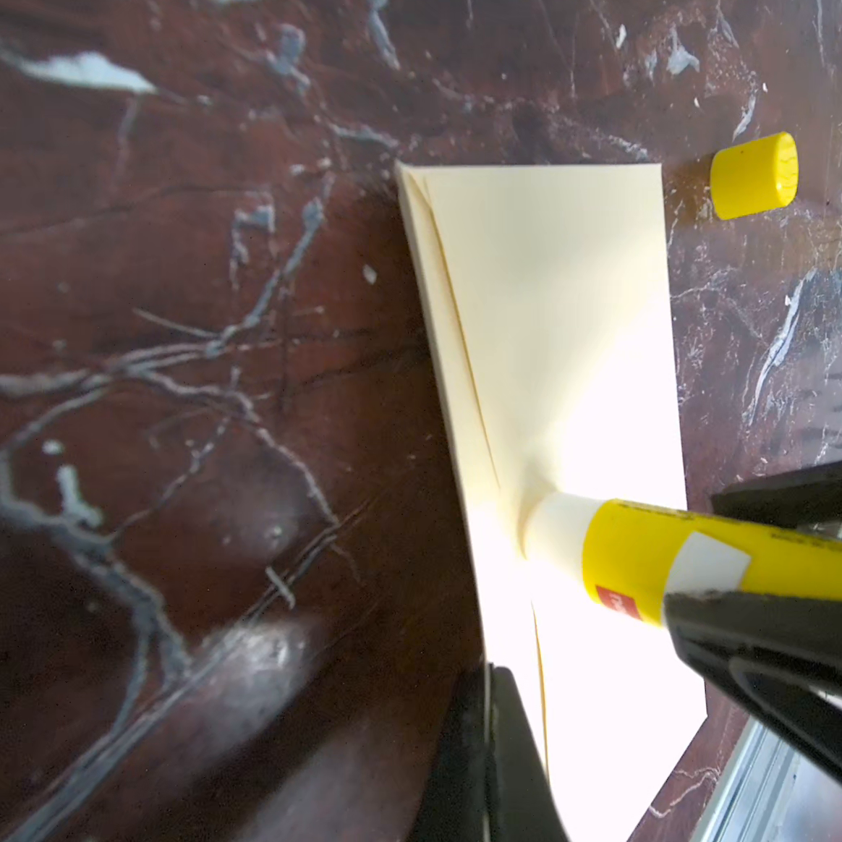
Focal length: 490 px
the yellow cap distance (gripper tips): 19.4 cm
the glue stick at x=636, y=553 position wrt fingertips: 3.2 cm to the right, 1.7 cm up, 1.6 cm forward
